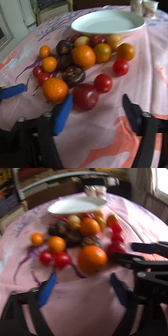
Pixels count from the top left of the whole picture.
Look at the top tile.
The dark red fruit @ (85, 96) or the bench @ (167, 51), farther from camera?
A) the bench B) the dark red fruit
A
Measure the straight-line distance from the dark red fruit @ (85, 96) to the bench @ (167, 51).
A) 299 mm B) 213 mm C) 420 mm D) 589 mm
B
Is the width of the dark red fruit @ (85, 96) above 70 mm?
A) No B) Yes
A
